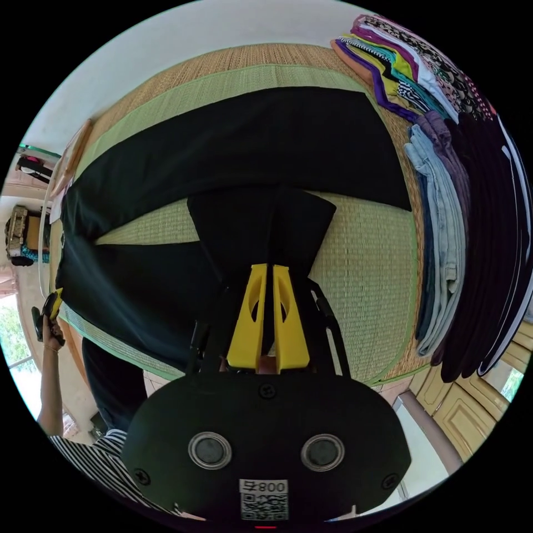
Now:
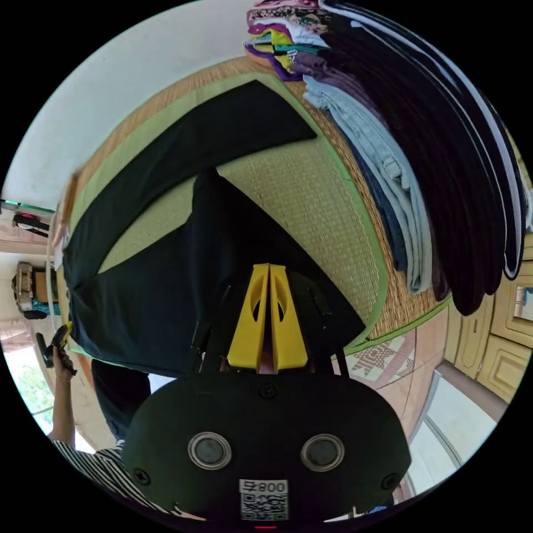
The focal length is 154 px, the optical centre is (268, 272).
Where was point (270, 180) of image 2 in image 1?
[361, 238]
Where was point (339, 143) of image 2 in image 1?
[418, 215]
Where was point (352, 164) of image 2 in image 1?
[421, 241]
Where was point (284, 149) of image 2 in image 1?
[379, 204]
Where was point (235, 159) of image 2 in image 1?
[330, 193]
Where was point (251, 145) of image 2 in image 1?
[350, 183]
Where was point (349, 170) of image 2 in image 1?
[418, 247]
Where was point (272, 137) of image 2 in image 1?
[371, 183]
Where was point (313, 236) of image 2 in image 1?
[377, 304]
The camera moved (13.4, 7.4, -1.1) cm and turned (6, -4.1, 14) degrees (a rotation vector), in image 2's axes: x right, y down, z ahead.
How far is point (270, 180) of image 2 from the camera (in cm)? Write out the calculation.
In image 1: (361, 238)
Lens distortion: too large to triangulate
Estimated depth ≈ 20.8 cm
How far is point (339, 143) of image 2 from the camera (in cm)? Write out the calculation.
In image 1: (418, 215)
Lens distortion: too large to triangulate
Estimated depth ≈ 19.6 cm
